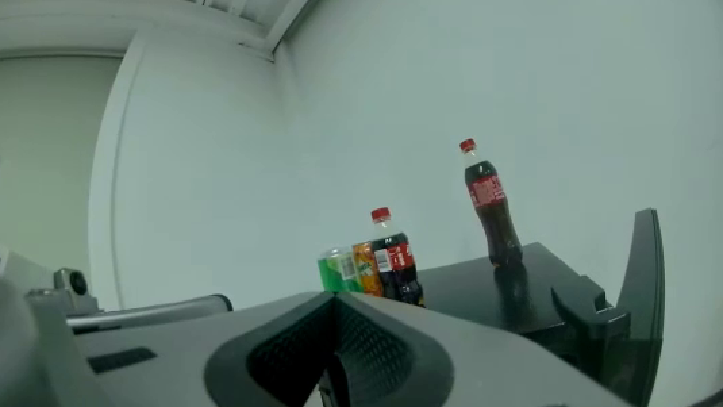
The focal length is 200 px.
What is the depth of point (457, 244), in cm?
66.0
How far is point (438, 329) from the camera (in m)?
0.064
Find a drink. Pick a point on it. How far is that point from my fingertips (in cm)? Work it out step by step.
Where the fingertips would meet: pixel (327, 290), depth: about 10.7 cm
Drink: pixel (397, 268), depth: about 27.3 cm
Forward = object depth - fingertip depth = 27.3 - 10.7 = 16.6 cm
Right of the fingertips: about 8.8 cm
Down from the fingertips: about 5.2 cm
Total distance = sqrt(forward^2 + right^2 + down^2) = sqrt(16.6^2 + 8.8^2 + 5.2^2) = 19.5 cm
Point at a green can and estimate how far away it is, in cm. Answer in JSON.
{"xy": [337, 268], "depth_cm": 30.8}
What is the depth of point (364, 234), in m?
0.932
